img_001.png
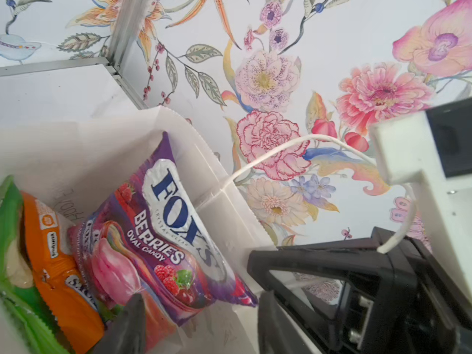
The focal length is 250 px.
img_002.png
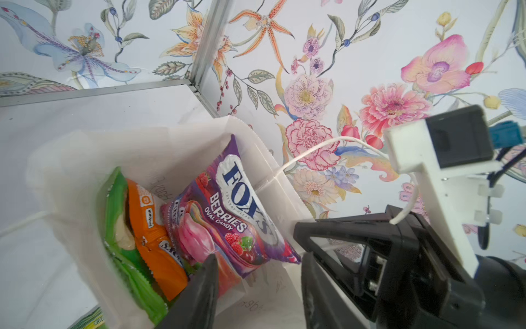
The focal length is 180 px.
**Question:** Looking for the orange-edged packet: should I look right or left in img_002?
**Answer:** Left

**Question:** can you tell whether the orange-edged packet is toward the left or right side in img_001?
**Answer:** Left

